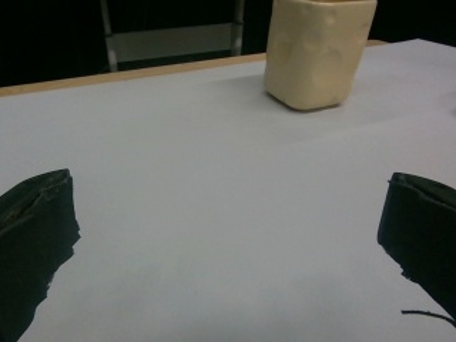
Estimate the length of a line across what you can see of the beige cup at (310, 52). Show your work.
Physical size ≈ 10.0 cm
Edge pixels: (266, 49), (361, 57)
Apparent size = √((361 − 266)² + (57 − 49)²) = 95 px
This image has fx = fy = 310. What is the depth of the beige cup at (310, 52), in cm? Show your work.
Depth = focal length × physical size / apparent size = 310 × 10.0 / 95 = 32.6 cm
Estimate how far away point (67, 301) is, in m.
0.166
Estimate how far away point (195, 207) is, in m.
0.226
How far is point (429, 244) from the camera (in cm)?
7.5
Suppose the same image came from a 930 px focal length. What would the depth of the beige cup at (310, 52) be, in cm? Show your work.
Depth = focal length × physical size / apparent size = 930 × 10.0 / 95 = 97.9 cm
